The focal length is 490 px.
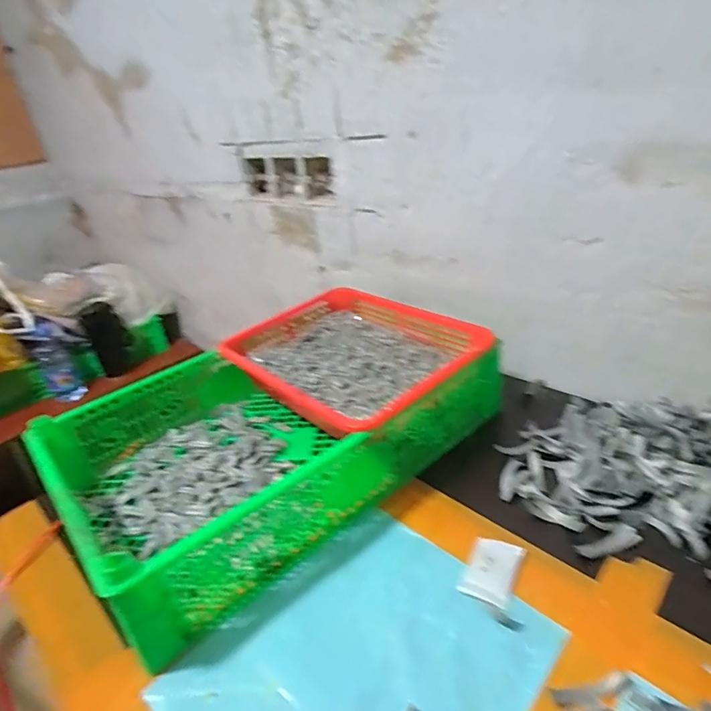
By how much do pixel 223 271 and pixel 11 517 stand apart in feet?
2.513

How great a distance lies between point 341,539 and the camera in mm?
477

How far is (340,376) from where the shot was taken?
2.153 feet

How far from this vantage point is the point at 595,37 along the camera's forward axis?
0.476m

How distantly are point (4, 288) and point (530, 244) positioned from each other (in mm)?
1125

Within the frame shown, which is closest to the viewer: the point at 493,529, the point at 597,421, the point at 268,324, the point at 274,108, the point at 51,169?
the point at 493,529

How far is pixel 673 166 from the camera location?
18.61 inches

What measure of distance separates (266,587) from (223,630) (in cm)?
4.7

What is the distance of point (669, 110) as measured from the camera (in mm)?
459

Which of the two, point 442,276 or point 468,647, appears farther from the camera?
point 442,276

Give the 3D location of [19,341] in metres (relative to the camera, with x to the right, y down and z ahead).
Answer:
(-0.792, -0.034, 1.161)

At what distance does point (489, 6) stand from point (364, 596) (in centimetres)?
60.6

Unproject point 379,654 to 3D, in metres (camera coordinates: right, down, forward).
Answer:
(0.019, 0.228, 0.376)

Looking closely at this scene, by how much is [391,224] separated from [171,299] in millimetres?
843

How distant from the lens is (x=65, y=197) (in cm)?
165.8

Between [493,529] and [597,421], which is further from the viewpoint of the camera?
[597,421]

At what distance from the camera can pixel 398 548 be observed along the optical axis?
0.457 metres

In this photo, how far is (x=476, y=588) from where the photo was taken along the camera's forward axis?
412 millimetres

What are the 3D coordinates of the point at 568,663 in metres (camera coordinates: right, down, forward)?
(0.153, 0.221, 0.353)

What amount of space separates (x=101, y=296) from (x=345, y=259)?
800mm

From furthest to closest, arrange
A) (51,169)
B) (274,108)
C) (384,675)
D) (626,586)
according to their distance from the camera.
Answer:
(51,169)
(274,108)
(626,586)
(384,675)

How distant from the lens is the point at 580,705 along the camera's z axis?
1.082 feet

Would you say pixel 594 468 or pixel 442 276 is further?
pixel 442 276
